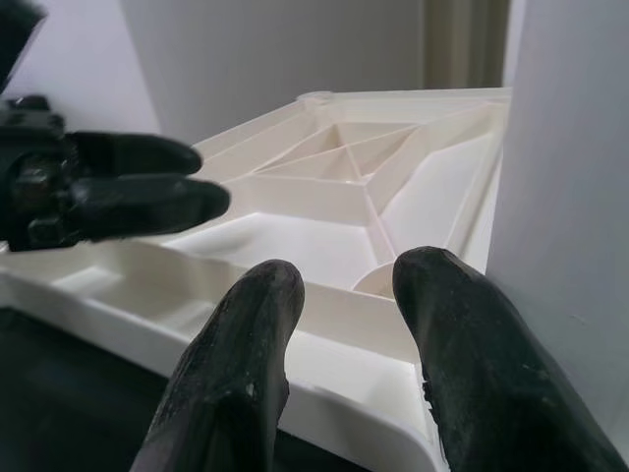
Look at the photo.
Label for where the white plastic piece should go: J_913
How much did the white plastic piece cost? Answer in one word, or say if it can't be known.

Unknown

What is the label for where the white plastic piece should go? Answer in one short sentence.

The white plastic piece should go to J_913.

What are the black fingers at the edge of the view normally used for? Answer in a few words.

Gripping and holding objects

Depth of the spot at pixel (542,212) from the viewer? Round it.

About 0.07 metres

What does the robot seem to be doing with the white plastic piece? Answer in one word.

Reaching

